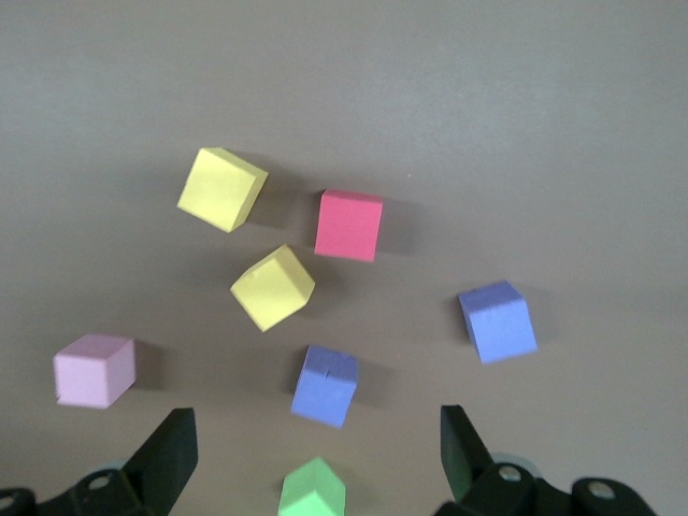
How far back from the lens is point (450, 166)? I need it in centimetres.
44.4
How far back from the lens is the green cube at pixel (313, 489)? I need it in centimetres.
50.8
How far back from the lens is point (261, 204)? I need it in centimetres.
46.9
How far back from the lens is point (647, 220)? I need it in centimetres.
44.5
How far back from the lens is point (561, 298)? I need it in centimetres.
47.5
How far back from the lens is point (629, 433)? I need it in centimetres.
51.6
